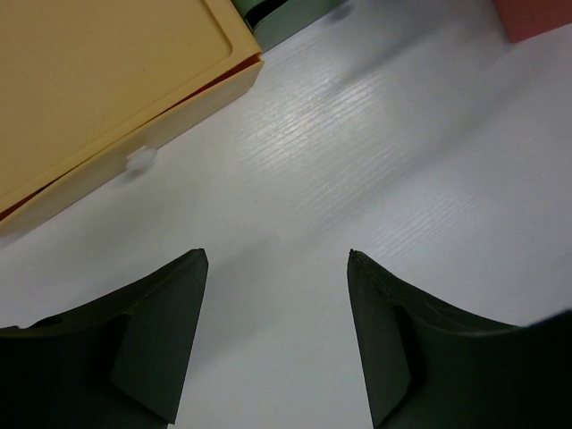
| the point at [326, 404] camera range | 30 cm |
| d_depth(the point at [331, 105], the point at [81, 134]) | 9 cm |
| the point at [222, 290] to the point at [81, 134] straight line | 15 cm |
